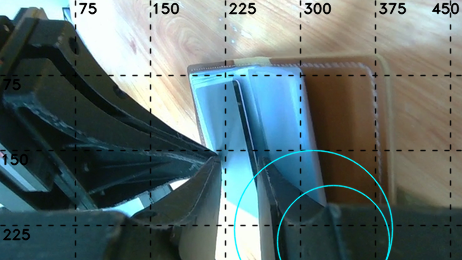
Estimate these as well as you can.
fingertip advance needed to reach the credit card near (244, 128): 17 millimetres
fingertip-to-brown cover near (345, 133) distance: 64 millimetres
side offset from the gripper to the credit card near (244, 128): right: 10 millimetres
